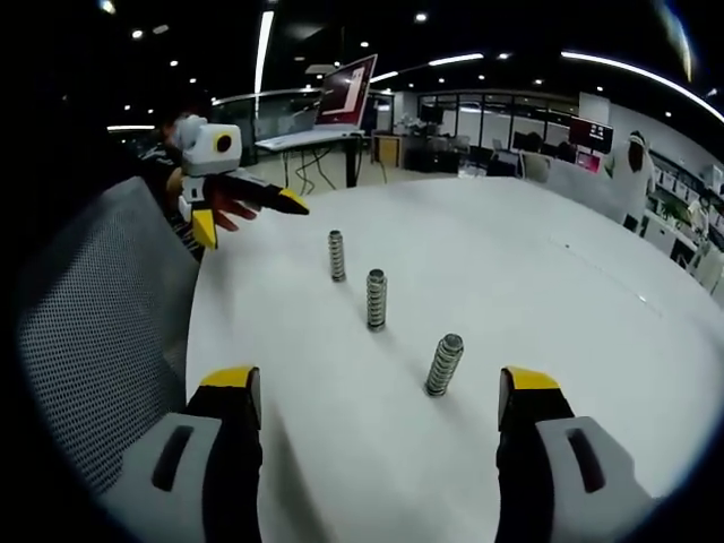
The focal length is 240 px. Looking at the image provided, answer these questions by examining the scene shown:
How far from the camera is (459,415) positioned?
135mm

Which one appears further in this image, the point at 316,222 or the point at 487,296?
the point at 316,222

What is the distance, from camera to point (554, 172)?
810 mm

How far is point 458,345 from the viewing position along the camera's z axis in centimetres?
12.3

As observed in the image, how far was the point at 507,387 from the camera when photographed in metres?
0.07

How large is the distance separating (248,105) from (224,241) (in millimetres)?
5519

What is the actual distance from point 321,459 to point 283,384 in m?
0.07

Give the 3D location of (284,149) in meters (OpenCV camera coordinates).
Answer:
(-0.210, -0.292, 0.507)

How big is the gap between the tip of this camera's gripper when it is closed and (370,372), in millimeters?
49

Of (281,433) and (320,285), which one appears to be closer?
(281,433)

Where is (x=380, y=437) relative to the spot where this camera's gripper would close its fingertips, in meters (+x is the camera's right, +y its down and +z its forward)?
(0.002, 0.046, 0.001)

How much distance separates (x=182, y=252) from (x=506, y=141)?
515.5 cm

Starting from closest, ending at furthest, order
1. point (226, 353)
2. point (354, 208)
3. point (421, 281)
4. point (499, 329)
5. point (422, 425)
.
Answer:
point (422, 425), point (226, 353), point (499, 329), point (421, 281), point (354, 208)

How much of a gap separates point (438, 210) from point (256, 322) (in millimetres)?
422

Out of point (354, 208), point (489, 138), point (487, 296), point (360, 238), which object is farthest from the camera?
point (489, 138)

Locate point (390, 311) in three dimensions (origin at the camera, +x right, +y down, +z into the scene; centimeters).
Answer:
(2.0, 4.1, 23.2)

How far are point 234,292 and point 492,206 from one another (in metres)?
0.59

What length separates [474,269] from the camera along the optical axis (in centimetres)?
29.5

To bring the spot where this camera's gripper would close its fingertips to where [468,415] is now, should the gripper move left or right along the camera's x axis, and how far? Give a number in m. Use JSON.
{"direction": "right", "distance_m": 0.064}

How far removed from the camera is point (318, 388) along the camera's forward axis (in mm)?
159

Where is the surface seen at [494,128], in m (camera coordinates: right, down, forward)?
(2.537, -2.882, 3.797)

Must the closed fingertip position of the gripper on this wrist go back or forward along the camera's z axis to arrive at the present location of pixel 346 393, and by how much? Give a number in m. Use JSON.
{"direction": "forward", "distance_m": 0.031}

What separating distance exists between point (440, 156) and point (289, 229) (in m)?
4.62

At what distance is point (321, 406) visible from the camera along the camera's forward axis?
0.15 metres

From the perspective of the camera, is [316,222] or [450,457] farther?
[316,222]

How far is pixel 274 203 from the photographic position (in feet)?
0.89

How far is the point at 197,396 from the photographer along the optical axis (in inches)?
2.39
